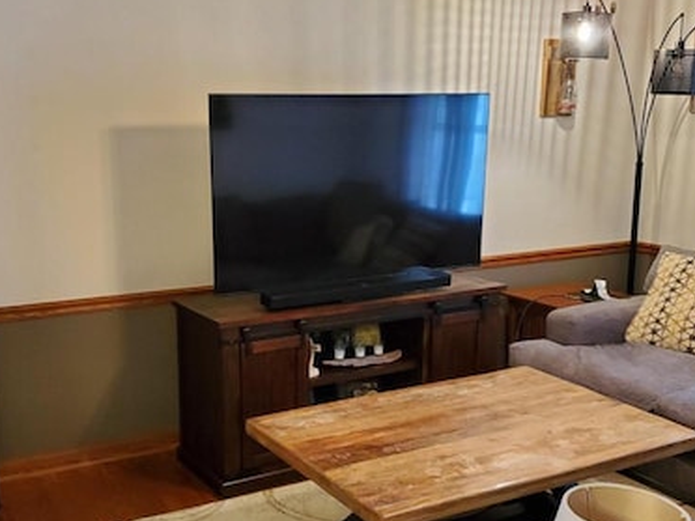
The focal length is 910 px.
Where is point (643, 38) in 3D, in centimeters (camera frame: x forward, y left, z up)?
(519, -165, 123)

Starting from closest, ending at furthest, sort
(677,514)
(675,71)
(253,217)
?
1. (677,514)
2. (253,217)
3. (675,71)

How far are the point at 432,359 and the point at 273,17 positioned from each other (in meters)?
1.68

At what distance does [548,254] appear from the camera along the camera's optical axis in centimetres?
515

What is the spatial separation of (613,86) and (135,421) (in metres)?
3.21

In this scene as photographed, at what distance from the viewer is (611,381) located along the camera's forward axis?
3732 millimetres

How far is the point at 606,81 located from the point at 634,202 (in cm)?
70

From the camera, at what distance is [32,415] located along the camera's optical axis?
3.76m

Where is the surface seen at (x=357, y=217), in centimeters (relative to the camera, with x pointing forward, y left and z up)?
(401, -4, 19)

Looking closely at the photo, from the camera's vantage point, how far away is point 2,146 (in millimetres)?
3554

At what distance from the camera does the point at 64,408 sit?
12.6ft

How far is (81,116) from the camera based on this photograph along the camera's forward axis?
369cm

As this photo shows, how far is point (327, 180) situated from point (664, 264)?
1.70 meters

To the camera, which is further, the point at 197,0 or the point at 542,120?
the point at 542,120

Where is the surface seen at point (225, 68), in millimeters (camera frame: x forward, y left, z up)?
(3984, 531, 829)

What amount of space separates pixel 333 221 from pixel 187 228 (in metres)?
0.64

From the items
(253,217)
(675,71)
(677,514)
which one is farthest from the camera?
(675,71)

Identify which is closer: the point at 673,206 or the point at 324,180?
the point at 324,180

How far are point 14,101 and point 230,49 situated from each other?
95 cm

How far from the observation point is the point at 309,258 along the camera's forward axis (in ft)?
12.9

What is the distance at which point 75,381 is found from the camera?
3.84 meters

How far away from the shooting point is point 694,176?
5045 millimetres

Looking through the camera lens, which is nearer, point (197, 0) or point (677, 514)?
point (677, 514)
